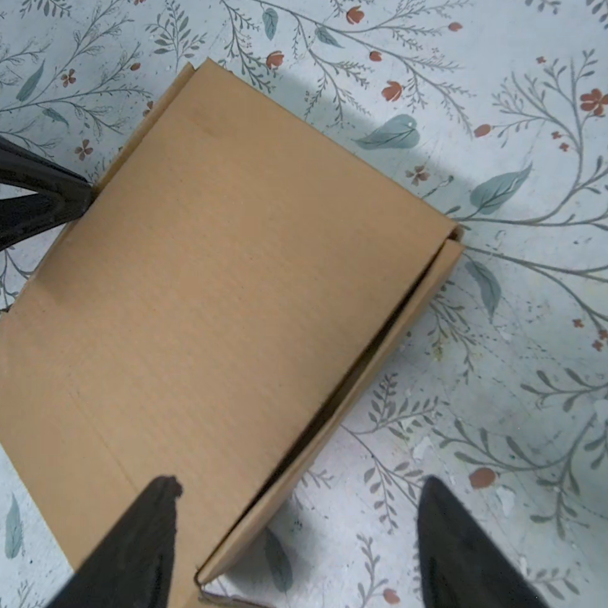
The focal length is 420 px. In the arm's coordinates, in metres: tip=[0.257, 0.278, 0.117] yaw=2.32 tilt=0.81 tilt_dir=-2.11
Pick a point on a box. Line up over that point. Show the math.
Box: at (196, 334)
Going straight down, the gripper lands at: (355, 448)
Offset right in the image ~ -0.057 m
Offset up in the image ~ 0.044 m
Image right, in the arm's axes = (cos(yaw), sin(yaw)) = (cos(2.32), sin(2.32)) = (-0.681, 0.732)
Image up, in the arm's axes = (-sin(yaw), cos(yaw)) = (-0.732, -0.681)
Move = offset right * image right + offset up * image up = -0.057 * (-0.681, 0.732) + 0.044 * (-0.732, -0.681) = (0.007, -0.072) m
Target = tip + move = (0.257, 0.278) + (0.007, -0.072) = (0.264, 0.206) m
Length of the move = sqrt(0.007**2 + (-0.072)**2) = 0.072 m
Already lined up (within 0.02 m)? 0.072 >= 0.02, so no
